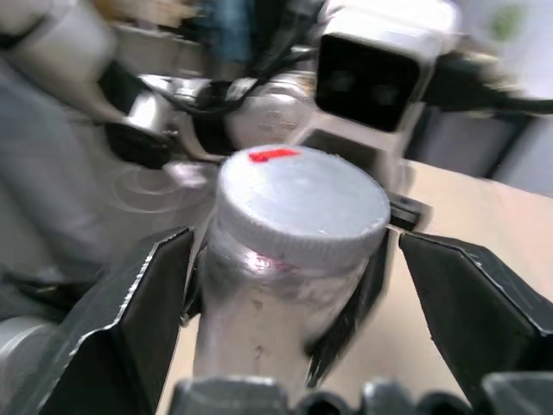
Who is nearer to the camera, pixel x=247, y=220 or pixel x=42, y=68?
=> pixel x=247, y=220
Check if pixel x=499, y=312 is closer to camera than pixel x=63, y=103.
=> Yes
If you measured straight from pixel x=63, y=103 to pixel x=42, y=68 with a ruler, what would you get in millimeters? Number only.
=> 38
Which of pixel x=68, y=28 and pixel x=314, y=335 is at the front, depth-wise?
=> pixel x=314, y=335
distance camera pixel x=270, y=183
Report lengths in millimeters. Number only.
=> 91
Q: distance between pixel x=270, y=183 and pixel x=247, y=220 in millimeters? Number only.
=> 17
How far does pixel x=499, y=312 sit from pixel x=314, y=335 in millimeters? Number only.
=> 49
